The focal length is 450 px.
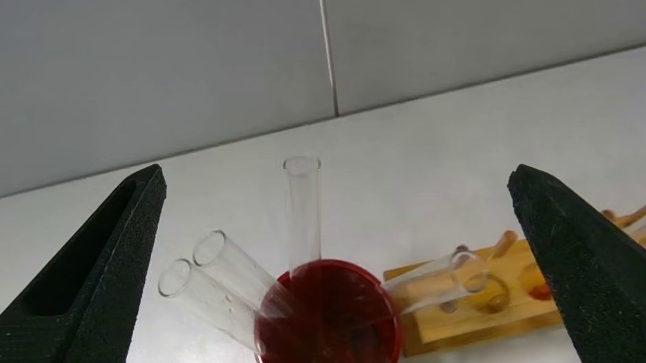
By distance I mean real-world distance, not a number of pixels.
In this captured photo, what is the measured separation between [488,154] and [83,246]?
0.355 m

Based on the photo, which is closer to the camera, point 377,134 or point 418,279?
point 418,279

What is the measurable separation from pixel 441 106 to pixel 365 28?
11.5 cm

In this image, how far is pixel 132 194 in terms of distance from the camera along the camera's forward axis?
10.1cm

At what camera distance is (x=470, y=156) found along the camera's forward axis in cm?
38.5

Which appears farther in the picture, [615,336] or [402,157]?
[402,157]

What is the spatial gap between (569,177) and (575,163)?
0.015 meters

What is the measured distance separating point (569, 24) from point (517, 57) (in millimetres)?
45

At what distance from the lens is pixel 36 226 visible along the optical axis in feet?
1.315

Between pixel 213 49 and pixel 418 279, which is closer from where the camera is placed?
pixel 418 279

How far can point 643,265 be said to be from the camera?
8.3 cm

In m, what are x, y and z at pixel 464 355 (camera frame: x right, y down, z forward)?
(0.099, 0.122, 0.313)

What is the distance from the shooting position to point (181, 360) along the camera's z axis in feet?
1.085

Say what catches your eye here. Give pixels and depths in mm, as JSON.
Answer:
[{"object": "dark red cup", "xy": [327, 335], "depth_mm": 270}]

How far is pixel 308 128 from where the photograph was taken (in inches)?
16.40

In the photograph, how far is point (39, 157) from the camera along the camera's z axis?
1.258ft

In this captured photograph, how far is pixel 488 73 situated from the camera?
0.415m

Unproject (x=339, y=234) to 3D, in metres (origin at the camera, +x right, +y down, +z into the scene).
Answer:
(0.013, 0.043, 0.364)
